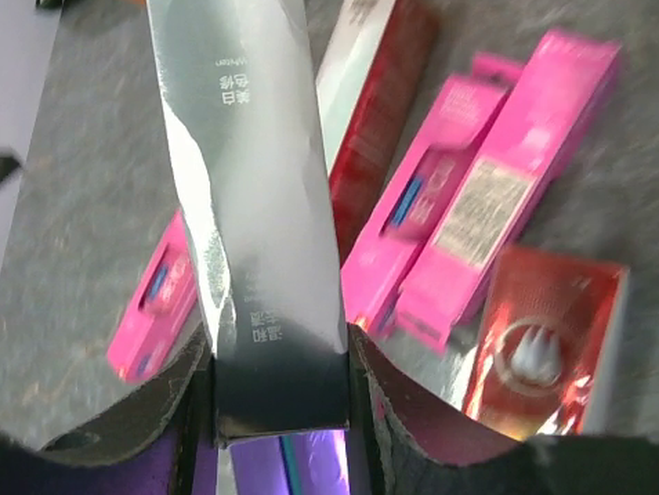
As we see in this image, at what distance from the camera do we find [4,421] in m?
0.594

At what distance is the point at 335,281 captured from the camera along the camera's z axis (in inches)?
5.00

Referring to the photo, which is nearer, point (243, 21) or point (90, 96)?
point (243, 21)

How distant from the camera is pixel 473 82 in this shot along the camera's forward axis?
0.314m

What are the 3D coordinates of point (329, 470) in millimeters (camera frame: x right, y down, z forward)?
(0, 123, 295)

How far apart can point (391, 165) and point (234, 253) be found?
0.259 meters

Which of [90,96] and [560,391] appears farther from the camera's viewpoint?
[90,96]

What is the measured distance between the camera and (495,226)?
29.0 centimetres

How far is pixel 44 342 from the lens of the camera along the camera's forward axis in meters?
0.575

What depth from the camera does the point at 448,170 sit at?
32.0cm

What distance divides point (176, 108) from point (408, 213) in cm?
21.8

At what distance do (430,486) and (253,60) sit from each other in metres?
0.102

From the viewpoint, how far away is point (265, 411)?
12.3 cm

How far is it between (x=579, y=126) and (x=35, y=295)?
581 millimetres

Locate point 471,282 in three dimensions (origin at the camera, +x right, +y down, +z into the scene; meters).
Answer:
(0.075, 0.019, 0.291)

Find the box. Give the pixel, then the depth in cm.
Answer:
(241, 176), 12.4 cm

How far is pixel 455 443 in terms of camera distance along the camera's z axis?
0.071 m

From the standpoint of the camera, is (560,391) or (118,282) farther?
(118,282)
